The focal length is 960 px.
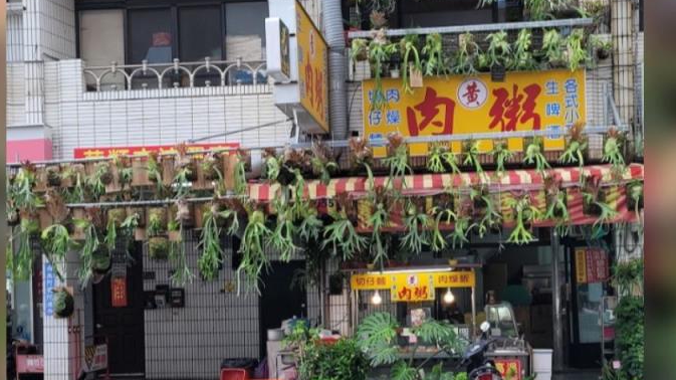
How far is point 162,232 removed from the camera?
44.3ft

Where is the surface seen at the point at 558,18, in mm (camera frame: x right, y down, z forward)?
(3474, -2693, 15074)

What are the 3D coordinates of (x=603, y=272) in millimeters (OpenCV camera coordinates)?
(4369, 1365, 15868)

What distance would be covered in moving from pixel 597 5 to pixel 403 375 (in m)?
6.57

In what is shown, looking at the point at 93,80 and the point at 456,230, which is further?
the point at 93,80

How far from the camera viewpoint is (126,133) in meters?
15.7

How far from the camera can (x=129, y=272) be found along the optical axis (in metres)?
17.7

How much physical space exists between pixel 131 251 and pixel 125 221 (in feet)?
14.1

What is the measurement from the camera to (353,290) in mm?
14589

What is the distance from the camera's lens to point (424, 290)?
14.1 meters

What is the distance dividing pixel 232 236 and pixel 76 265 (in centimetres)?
270

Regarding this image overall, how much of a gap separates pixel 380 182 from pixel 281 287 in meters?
4.85

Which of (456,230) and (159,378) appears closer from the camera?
(456,230)

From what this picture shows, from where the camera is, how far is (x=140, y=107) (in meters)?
15.7

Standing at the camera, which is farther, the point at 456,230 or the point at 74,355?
the point at 74,355

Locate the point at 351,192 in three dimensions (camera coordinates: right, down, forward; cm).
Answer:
(18, 3, 1316)

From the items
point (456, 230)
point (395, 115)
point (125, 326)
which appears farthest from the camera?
point (125, 326)

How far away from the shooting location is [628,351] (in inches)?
527

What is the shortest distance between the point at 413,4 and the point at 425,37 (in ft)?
5.30

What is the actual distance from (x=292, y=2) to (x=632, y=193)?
510 cm

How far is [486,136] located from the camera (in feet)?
47.5

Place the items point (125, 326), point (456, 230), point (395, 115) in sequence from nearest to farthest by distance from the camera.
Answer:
point (456, 230) < point (395, 115) < point (125, 326)

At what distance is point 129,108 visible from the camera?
619 inches
